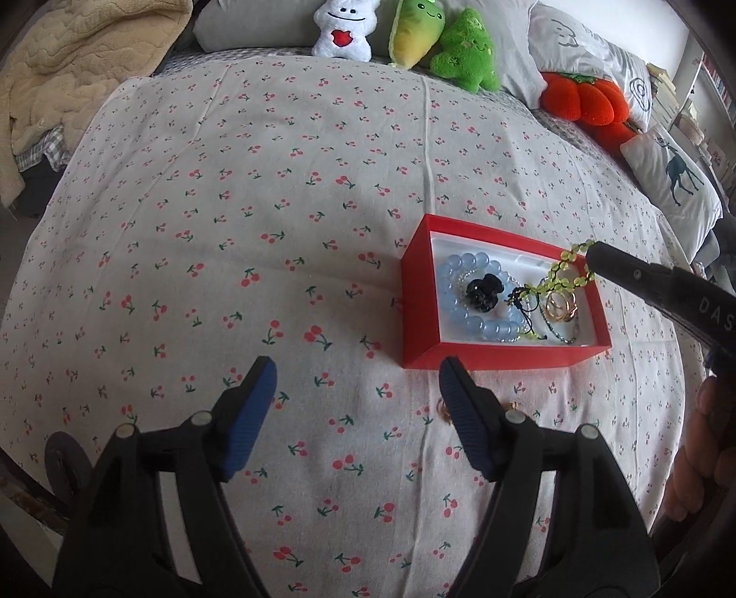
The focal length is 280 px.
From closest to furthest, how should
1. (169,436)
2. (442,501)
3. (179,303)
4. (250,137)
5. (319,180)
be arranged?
(169,436)
(442,501)
(179,303)
(319,180)
(250,137)

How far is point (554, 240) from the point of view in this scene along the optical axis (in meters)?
0.265

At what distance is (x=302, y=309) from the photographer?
190mm

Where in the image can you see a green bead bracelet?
(563, 272)

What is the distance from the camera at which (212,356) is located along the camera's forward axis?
0.544 ft

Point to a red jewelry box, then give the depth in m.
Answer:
(418, 317), 0.174 m

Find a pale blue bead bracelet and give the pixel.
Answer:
(448, 294)

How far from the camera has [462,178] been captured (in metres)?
0.288

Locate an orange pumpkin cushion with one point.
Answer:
(582,101)

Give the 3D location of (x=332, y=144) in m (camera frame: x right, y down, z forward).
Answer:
(-0.025, -0.161, 0.284)

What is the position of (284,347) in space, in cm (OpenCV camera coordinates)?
(-4.5, 3.7, 17.6)

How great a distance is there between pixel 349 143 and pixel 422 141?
0.093 metres

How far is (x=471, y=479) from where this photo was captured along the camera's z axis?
15.3cm

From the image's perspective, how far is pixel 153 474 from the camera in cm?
5.4

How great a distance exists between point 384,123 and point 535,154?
240 mm

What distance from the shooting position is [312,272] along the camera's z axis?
0.672ft

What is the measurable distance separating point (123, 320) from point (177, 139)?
261mm

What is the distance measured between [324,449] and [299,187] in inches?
8.41

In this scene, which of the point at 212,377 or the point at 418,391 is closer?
the point at 212,377

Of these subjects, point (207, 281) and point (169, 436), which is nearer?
point (169, 436)

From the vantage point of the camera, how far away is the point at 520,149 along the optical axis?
0.324m
